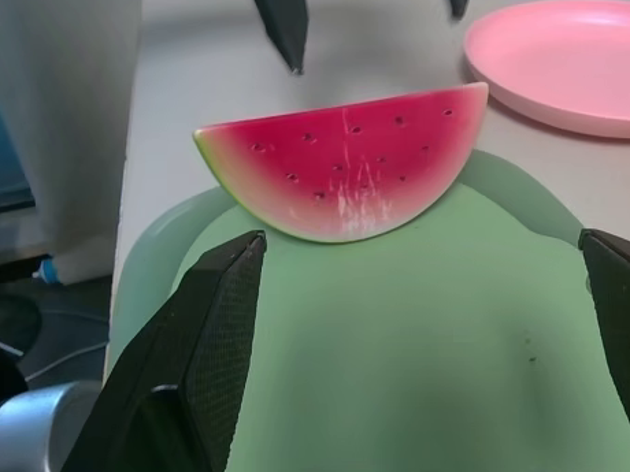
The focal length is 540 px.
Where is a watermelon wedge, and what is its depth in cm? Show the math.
Location: (341, 173)
Edge pixels: (229, 191), (470, 153)
Size in the image = √((470 − 229)² + (191 − 153)²) = 244 px
True size ≈ 11.9 cm
Depth = focal length × true size ÷ size in the image = 540 × 11.9 ÷ 244 = 26.3 cm
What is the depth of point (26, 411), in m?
0.31
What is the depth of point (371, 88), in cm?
38.1
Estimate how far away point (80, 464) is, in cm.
6.7
